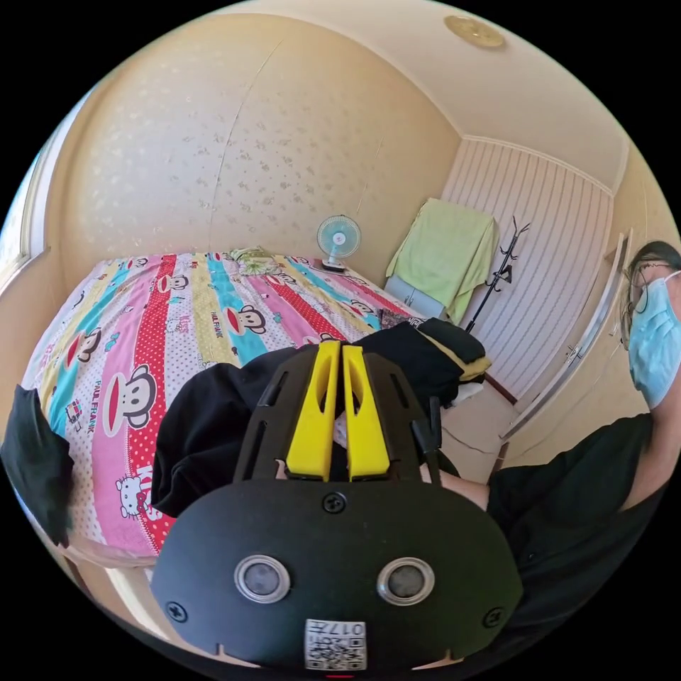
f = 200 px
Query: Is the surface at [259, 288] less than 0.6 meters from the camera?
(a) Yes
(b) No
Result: (b) No
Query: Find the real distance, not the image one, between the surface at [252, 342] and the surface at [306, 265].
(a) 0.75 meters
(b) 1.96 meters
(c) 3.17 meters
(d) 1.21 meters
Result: (d) 1.21 meters
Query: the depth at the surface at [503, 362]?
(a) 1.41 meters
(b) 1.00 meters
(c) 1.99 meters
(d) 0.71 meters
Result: (c) 1.99 meters
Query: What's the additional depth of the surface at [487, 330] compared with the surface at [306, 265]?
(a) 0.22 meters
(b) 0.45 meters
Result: (b) 0.45 meters
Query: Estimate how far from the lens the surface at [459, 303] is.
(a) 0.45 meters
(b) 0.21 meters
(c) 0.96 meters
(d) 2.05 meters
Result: (d) 2.05 meters
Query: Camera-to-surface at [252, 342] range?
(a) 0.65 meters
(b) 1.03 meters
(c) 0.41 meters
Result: (a) 0.65 meters
